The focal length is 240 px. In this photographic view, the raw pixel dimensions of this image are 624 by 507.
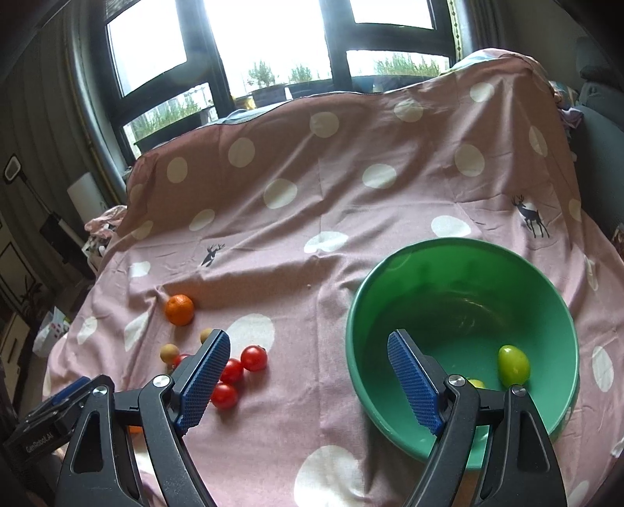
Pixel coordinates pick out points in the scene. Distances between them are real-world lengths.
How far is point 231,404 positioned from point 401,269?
210mm

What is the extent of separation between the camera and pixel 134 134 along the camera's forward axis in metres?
0.958

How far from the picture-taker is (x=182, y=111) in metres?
0.950

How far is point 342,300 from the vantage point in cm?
24.1

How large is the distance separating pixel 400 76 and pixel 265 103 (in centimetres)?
74.2

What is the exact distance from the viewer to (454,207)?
36.8 cm

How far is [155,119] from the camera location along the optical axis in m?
0.938

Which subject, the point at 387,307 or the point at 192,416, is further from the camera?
the point at 387,307

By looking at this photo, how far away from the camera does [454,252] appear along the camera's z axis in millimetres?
215

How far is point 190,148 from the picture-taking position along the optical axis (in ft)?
1.655

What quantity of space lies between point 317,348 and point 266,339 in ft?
0.220

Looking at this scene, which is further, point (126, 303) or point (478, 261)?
point (126, 303)

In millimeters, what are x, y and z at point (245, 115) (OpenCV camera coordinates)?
(-174, -402, 526)

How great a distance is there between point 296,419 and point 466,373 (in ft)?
0.546

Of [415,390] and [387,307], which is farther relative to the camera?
[387,307]

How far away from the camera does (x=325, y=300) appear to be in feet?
0.832

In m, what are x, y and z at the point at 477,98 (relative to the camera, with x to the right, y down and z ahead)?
(0.372, -0.378, 0.337)

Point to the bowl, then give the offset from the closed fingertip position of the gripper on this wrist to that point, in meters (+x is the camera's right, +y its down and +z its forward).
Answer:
[460, 273], offset (0.161, -0.030, 0.095)
